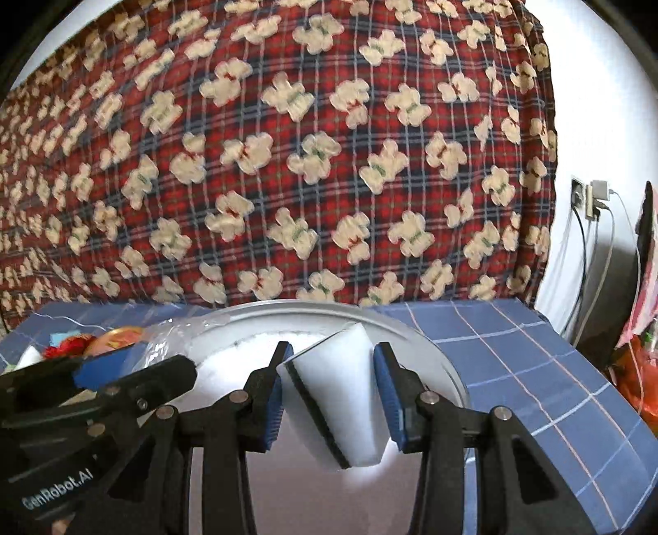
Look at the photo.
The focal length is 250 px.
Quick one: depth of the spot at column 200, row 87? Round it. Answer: 10 in
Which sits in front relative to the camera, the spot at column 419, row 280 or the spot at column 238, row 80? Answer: The spot at column 238, row 80
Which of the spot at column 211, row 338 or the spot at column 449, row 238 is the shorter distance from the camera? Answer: The spot at column 211, row 338
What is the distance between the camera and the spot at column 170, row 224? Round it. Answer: 13 in
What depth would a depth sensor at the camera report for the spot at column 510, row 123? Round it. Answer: 12 in
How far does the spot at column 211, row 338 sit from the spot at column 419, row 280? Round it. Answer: 13 in
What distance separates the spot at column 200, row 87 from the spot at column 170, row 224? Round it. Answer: 9 in
